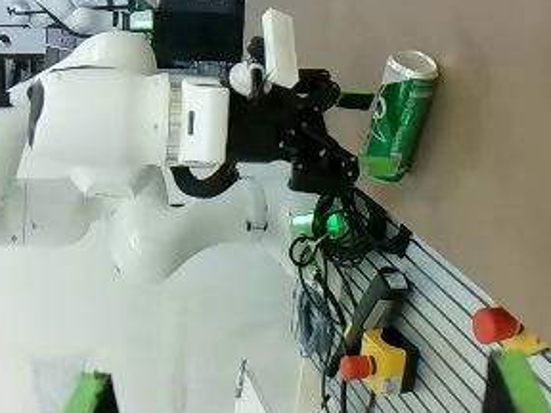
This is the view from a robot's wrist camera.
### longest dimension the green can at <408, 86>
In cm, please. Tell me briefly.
Measured end to end, the green can at <408, 86> is approximately 14.1 cm.

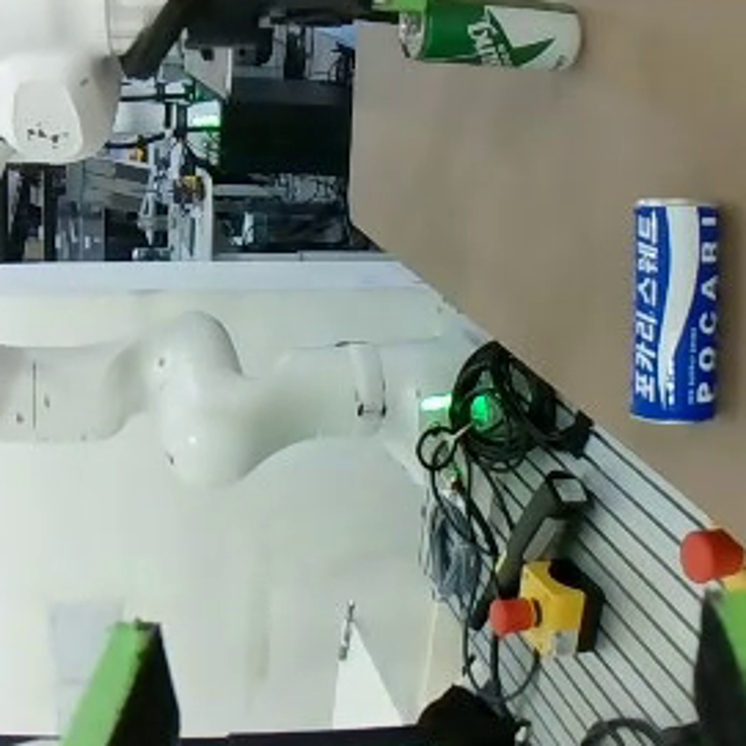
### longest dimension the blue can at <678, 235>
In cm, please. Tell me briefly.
Measured end to end, the blue can at <678, 235> is approximately 13.0 cm.

